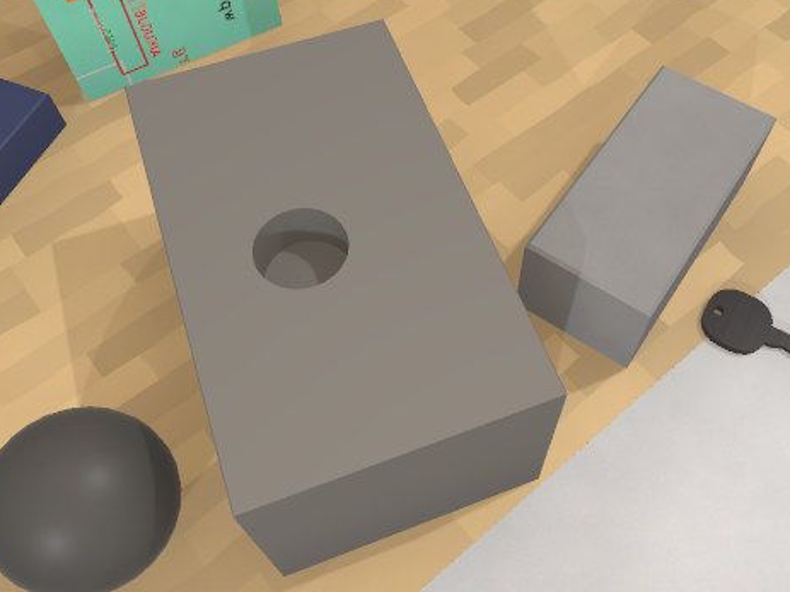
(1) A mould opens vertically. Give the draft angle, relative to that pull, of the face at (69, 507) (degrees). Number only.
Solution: 66
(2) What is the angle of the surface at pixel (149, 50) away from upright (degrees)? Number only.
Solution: 0
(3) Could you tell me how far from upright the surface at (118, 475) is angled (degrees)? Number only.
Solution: 52
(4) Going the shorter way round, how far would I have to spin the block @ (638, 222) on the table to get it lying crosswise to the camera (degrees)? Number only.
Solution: 54
